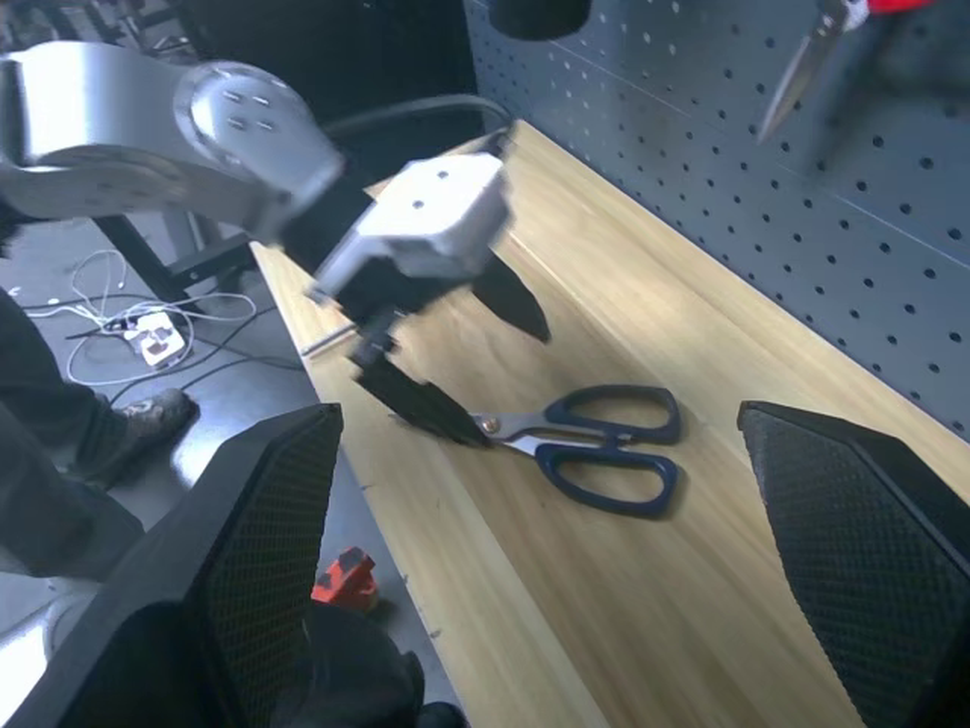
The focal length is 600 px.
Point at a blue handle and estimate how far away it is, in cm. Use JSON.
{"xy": [550, 455], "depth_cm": 34.4}
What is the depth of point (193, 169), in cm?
22.4
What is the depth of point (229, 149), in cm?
22.8
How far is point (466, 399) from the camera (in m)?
0.39
